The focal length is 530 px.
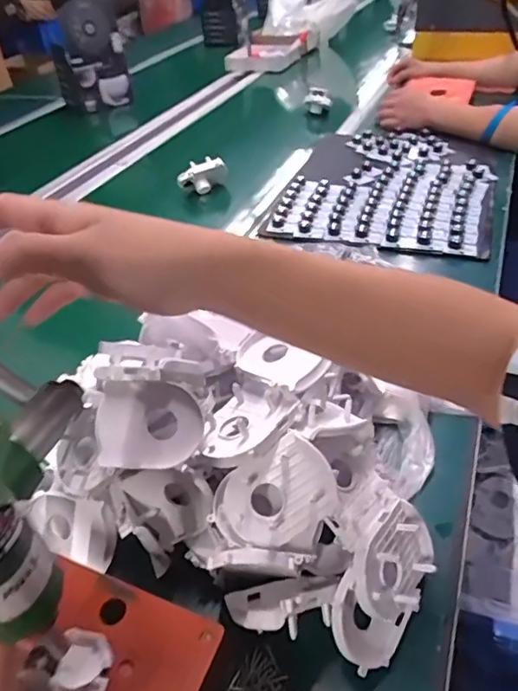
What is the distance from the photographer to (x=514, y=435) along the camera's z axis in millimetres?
306

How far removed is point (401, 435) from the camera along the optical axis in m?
0.528

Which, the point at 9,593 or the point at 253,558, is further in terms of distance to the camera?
the point at 253,558

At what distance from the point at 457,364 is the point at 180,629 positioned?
0.249 meters

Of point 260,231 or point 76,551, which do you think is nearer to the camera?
point 76,551

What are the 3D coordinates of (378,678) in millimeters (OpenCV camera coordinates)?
(84, 234, 369)

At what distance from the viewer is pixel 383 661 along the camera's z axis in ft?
1.214

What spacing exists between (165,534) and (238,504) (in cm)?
8.9

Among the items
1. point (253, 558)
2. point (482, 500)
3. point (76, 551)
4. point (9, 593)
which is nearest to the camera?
point (9, 593)

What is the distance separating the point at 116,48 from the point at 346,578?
1.424m

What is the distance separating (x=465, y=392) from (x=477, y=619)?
0.335 metres

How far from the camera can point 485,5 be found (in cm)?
128.3

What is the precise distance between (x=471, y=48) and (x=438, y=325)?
1.164m

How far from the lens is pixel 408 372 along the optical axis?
350 millimetres

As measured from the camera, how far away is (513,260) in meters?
1.027

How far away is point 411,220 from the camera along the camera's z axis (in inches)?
32.62

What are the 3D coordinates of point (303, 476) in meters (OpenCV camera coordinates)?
(0.033, 0.096, 0.385)

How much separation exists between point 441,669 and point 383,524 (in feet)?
0.353

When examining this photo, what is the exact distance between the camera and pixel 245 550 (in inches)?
14.61

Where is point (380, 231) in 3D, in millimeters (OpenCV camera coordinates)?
(188, -176, 814)

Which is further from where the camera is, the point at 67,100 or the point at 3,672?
the point at 67,100

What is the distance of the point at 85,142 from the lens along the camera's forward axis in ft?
5.483

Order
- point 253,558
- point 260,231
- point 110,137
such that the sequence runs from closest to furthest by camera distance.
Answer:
point 253,558 < point 260,231 < point 110,137
